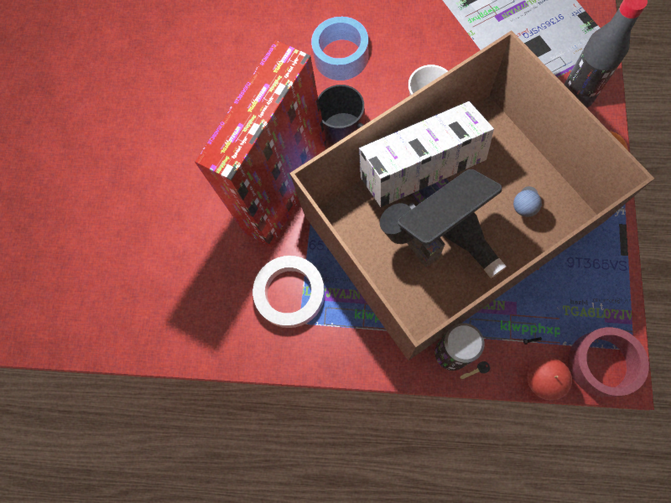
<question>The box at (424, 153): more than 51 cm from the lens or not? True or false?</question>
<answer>True</answer>
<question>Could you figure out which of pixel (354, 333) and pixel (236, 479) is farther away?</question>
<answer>pixel (236, 479)</answer>
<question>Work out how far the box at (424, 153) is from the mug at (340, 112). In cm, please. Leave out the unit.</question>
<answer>24.8</answer>
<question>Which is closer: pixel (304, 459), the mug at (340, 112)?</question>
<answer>mug at (340, 112)</answer>
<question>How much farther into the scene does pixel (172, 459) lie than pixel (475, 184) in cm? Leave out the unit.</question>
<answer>88.2</answer>
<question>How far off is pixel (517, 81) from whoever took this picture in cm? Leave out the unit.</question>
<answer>89.5</answer>
